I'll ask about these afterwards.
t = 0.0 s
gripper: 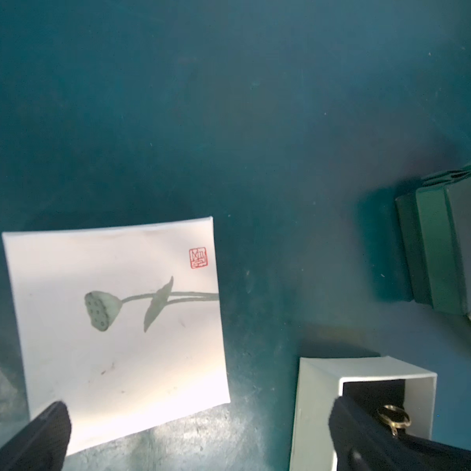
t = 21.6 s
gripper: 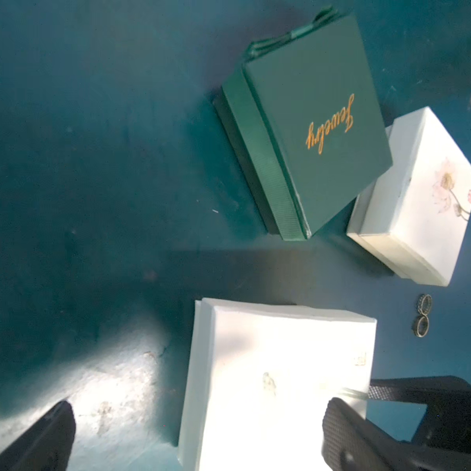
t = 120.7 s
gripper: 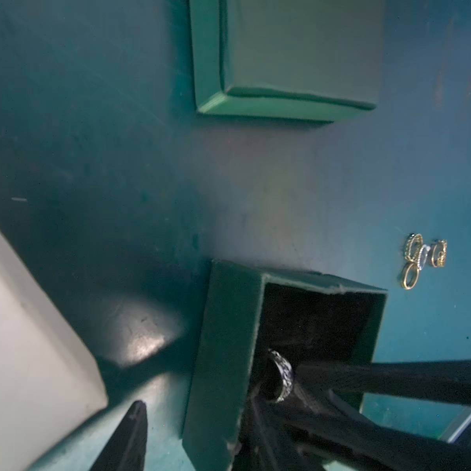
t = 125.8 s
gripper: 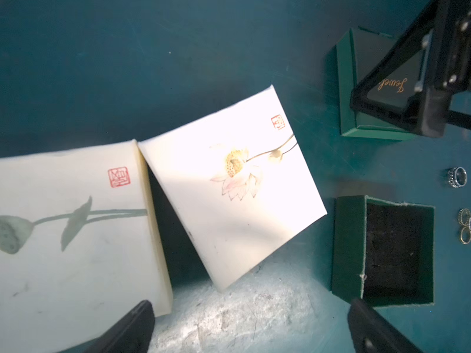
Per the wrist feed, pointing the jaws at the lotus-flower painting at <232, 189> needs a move up.
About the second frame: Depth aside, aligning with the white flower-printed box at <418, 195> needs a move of 0.144 meters right and 0.040 meters up.
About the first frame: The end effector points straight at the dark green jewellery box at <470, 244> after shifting 0.181 meters right and 0.013 meters up.
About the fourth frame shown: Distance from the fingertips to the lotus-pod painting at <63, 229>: 0.094 meters.
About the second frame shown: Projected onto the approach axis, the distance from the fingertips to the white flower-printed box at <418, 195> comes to 0.106 meters.
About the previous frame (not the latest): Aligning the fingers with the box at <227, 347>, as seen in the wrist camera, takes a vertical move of 0.010 meters up.
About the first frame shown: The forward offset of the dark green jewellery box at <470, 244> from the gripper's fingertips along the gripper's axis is 0.096 meters.
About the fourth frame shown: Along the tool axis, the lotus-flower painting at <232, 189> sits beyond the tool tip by 0.042 meters.
